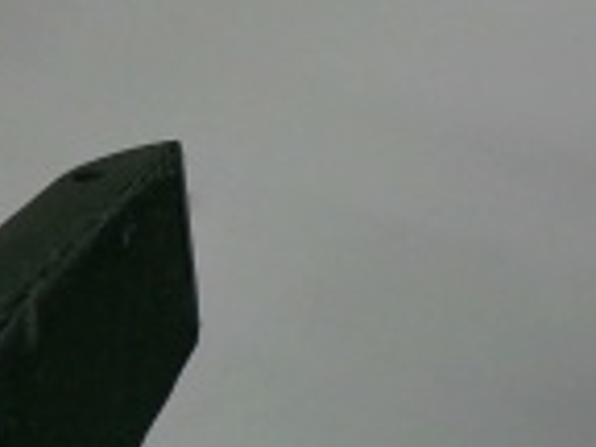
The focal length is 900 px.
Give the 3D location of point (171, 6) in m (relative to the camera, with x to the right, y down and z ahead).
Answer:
(-0.033, -0.059, 0.248)

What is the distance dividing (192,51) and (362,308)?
0.089 m

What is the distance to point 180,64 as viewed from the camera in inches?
9.25

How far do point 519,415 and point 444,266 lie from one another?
1.41 inches

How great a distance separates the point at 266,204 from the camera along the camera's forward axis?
0.205 m

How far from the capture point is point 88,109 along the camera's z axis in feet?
0.750

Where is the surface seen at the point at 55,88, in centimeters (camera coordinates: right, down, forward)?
(-5.8, -3.4, 23.4)

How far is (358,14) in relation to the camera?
0.783 ft

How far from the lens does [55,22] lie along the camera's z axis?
0.249 m

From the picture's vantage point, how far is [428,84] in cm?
22.1

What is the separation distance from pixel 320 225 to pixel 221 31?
0.228 feet

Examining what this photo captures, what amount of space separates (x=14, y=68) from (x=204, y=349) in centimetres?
9.8

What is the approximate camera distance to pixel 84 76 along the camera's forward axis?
0.236 meters

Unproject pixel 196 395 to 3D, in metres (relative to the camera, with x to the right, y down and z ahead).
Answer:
(-0.018, 0.032, 0.181)

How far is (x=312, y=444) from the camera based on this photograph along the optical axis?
17.1 cm

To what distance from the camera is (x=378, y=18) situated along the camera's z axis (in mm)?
237

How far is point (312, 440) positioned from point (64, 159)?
0.300ft

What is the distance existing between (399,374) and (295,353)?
0.068 ft
